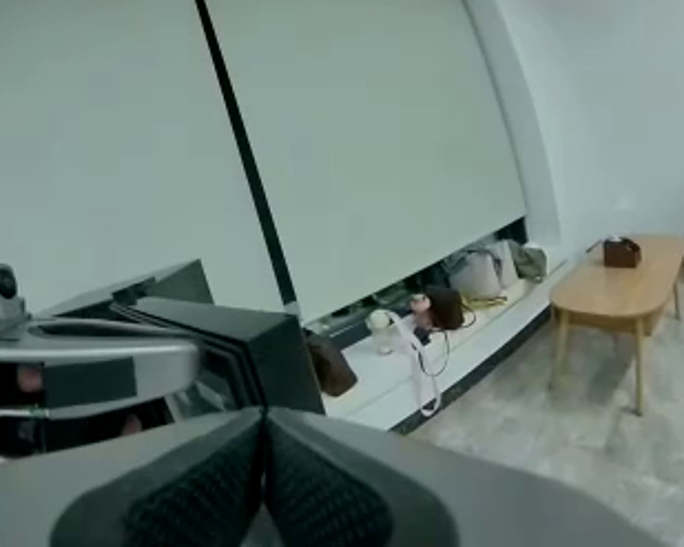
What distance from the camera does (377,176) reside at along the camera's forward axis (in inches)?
60.29

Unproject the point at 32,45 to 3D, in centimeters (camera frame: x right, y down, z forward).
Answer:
(-109.3, -83.9, 72.0)

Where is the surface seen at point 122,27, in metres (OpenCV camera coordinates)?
(-0.797, -0.948, 0.897)

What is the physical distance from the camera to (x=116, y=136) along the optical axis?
94.8cm

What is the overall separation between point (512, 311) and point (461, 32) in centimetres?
173.4

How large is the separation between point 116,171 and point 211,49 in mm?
636

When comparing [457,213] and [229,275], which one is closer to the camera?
[229,275]

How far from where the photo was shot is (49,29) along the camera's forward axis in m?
0.745

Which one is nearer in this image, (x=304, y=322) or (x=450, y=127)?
(x=304, y=322)

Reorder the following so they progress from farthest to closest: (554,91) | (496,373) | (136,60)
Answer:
(554,91), (496,373), (136,60)

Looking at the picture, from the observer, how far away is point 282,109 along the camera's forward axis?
4.137 feet

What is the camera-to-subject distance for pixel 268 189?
1.259 m

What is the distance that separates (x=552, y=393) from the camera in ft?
4.970

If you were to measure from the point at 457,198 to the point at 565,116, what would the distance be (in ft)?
4.131

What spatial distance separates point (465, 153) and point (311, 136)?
1.010m

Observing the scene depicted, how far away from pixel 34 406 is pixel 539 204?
8.443 feet

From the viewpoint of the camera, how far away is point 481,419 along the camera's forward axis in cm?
147.6

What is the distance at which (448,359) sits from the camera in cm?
154.9

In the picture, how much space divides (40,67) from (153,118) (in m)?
0.487

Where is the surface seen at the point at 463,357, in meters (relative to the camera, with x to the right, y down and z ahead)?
(0.592, 0.405, 1.615)

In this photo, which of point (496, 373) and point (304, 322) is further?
point (496, 373)

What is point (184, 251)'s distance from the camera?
1.127 metres

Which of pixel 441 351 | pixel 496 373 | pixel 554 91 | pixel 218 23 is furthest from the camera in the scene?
pixel 554 91
